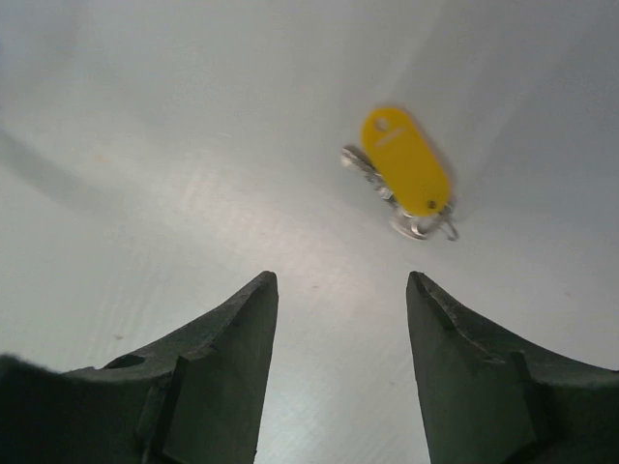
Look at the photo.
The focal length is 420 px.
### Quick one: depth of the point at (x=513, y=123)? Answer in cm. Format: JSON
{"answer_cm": 15.7}

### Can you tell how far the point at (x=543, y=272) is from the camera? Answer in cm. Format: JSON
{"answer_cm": 17.5}

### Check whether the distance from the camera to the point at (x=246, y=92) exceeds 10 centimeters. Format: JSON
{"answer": true}

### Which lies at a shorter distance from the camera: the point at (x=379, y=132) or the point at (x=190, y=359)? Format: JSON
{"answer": "point at (x=190, y=359)"}

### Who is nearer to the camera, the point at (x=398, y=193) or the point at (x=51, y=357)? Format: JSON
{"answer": "point at (x=398, y=193)"}

